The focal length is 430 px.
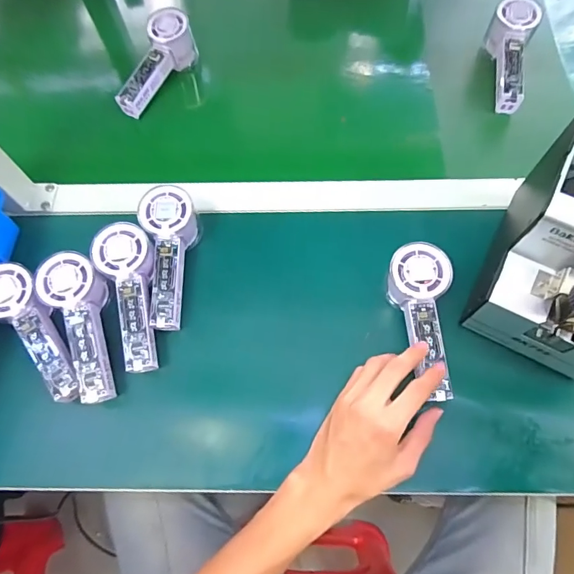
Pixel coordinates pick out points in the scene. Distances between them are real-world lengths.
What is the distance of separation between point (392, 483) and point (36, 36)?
1.407 m

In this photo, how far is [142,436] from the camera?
1.432 ft

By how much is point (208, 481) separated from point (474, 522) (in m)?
0.366

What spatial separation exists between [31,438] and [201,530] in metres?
0.261

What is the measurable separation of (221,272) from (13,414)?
26.1cm

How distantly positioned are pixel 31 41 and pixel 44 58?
58mm

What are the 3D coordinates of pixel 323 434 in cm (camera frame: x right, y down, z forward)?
(3.2, 13.0, 38.0)

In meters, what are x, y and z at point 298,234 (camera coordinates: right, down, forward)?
(0.014, -0.063, 0.516)

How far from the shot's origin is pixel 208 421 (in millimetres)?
435

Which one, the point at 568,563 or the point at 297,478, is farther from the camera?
the point at 568,563

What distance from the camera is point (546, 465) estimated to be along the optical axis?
40.6 centimetres

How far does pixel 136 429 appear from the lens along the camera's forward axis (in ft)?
1.439

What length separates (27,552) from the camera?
39.39 inches

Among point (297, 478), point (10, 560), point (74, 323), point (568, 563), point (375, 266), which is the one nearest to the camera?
point (297, 478)

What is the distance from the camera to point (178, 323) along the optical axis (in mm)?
452

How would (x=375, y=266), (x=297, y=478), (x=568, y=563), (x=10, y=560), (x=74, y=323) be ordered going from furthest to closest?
1. (x=10, y=560)
2. (x=568, y=563)
3. (x=375, y=266)
4. (x=74, y=323)
5. (x=297, y=478)

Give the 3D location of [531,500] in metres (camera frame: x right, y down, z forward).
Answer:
(0.317, 0.276, 0.561)

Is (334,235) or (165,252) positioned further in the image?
(334,235)

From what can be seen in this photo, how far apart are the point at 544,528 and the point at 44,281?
66.4cm

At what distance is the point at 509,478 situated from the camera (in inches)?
16.00

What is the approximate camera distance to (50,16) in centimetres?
117.9

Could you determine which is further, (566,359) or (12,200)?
(12,200)

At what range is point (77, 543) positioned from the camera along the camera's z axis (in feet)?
3.559
